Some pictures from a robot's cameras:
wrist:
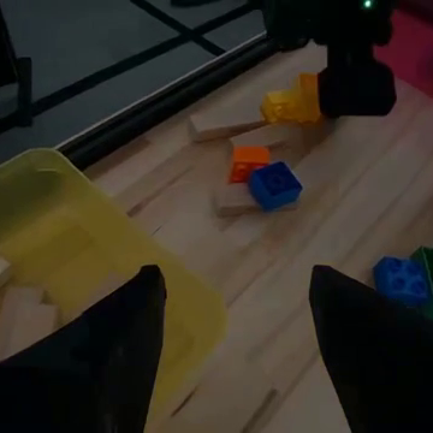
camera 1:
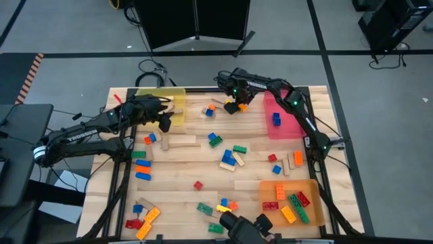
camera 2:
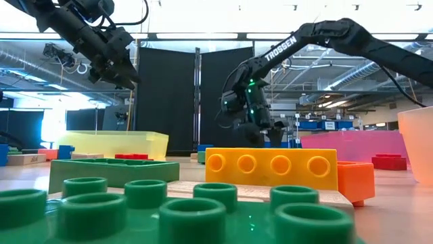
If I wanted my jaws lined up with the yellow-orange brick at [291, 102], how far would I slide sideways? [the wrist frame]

Around 0.075 meters to the right.

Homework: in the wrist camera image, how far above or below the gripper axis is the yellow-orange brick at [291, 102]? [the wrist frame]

Jog 0.033 meters up.

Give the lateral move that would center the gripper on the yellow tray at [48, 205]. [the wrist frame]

It comes to 0.137 meters to the left.

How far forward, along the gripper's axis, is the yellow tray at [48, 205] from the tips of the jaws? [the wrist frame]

0.198 meters ahead.

